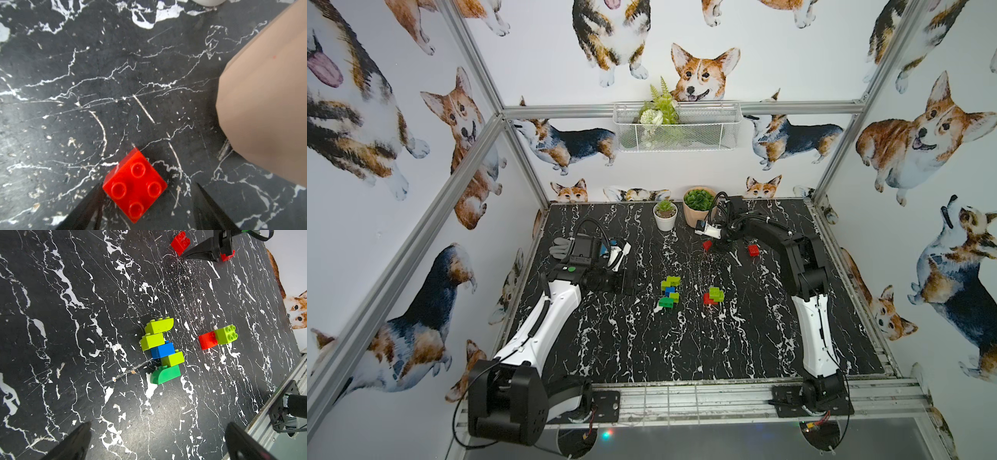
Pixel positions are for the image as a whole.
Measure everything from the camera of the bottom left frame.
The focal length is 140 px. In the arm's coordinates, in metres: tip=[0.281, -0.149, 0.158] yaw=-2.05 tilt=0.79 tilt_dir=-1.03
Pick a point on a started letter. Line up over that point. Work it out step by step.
Started letter: at (161, 350)
Spot straight below the gripper: (116, 401)
Error right in the picture: about 0.062 m
Error up in the picture: about 0.075 m
Picture right, in the arm's axes = (cos(yaw), sin(yaw)) = (cos(-2.05), sin(-2.05)) = (-0.461, -0.887)
Picture up, in the arm's axes = (-sin(yaw), cos(yaw)) = (0.887, -0.461)
Move = error right * picture right + error up * picture up = 0.062 * (-0.461, -0.887) + 0.075 * (0.887, -0.461) = (0.038, -0.090) m
Target = tip + move = (0.281, -0.149) + (0.038, -0.090) = (0.319, -0.239) m
Distance to move = sqrt(0.038^2 + (-0.090)^2) = 0.098 m
Lined up before moving (within 0.02 m)? 0.098 >= 0.02, so no
